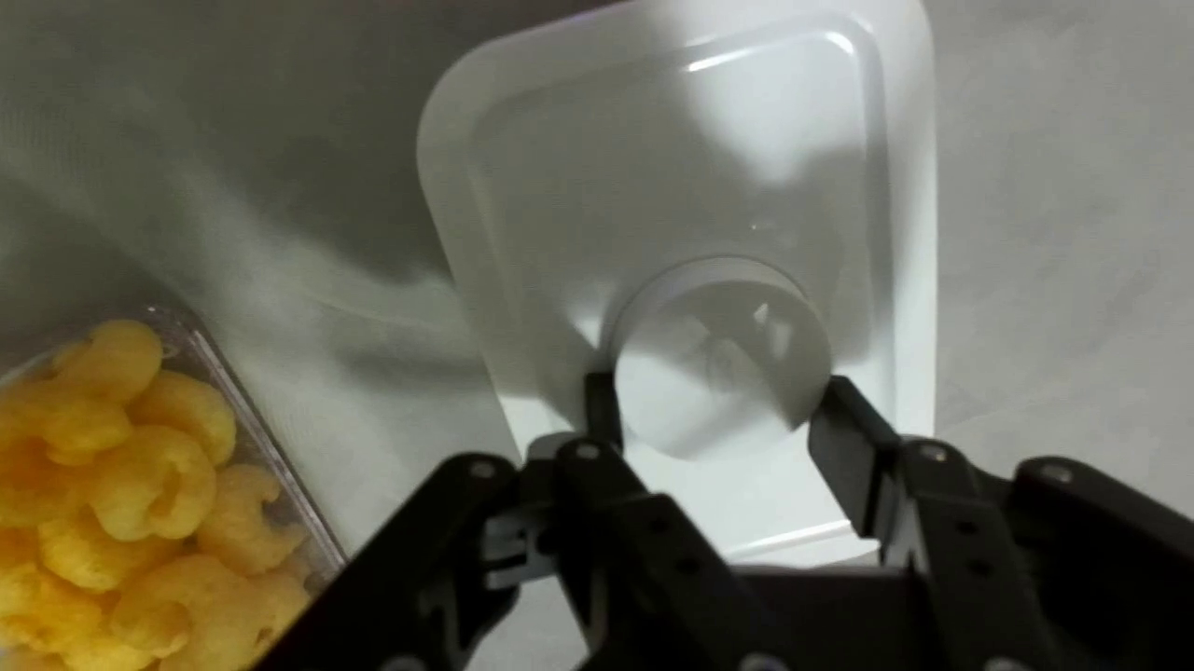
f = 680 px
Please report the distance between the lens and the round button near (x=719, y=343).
Maybe 150 mm.
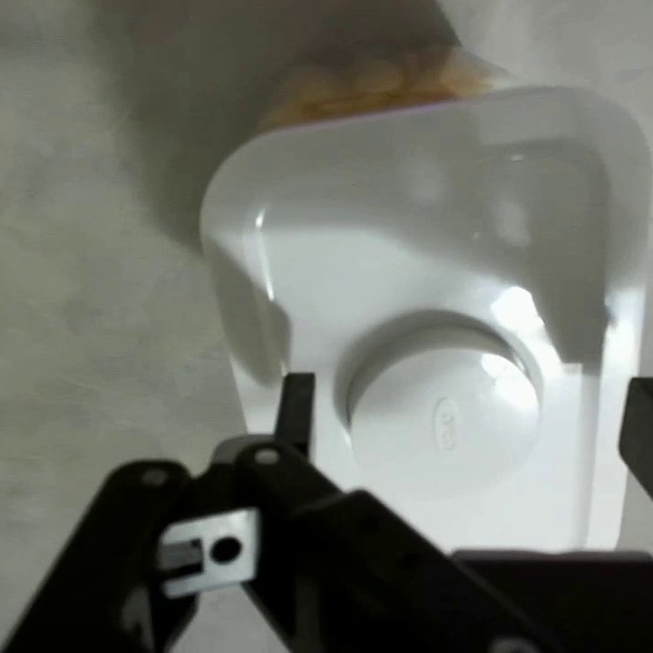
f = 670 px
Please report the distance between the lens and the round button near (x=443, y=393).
Maybe 183 mm.
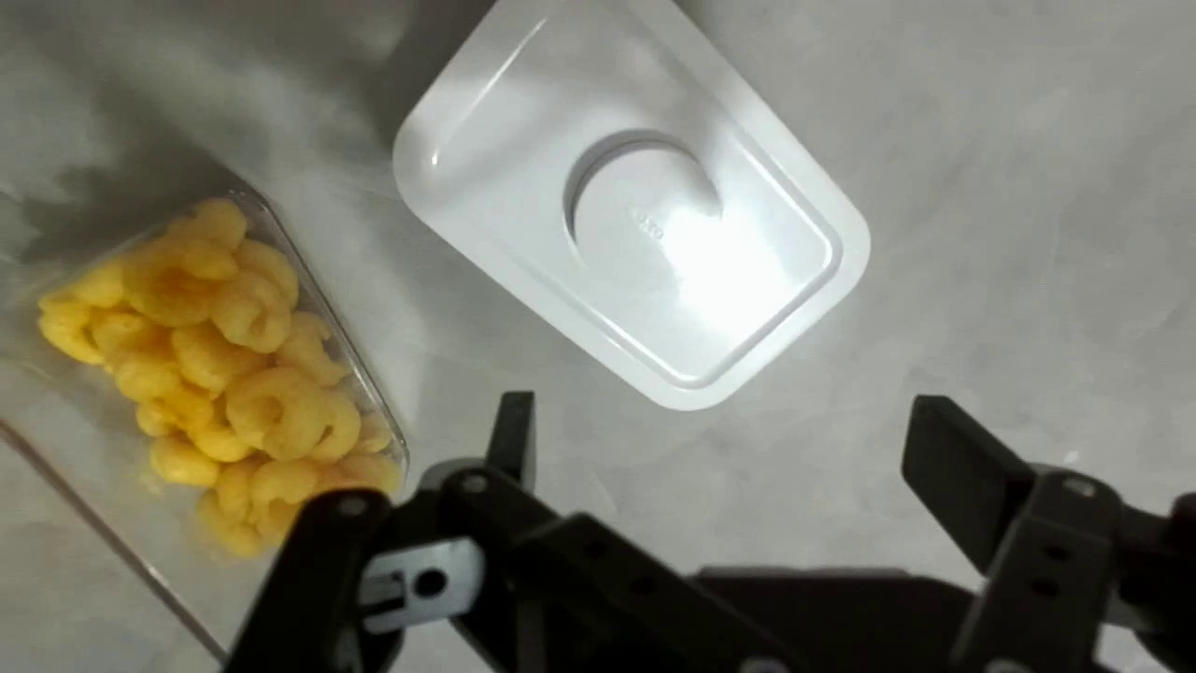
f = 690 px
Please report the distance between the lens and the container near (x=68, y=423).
Maybe 304 mm.
